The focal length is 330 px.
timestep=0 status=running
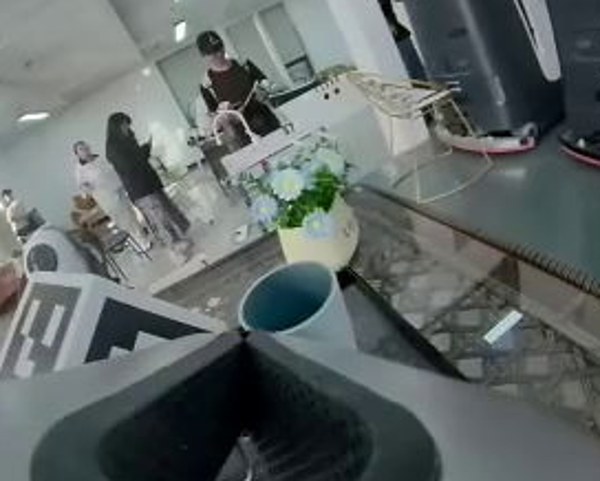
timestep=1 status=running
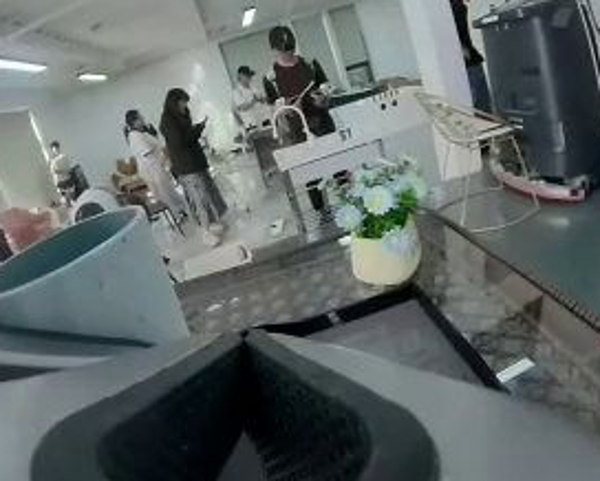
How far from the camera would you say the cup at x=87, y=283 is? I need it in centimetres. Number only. 10
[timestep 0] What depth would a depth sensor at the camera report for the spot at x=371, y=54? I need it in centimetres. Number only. 193
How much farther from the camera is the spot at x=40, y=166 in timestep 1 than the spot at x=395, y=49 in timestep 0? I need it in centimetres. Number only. 255
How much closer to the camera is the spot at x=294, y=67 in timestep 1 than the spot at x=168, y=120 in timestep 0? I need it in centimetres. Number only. 249
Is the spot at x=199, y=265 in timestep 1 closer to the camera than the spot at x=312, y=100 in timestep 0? Yes
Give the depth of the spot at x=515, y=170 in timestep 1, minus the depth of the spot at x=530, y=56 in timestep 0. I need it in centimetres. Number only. 38
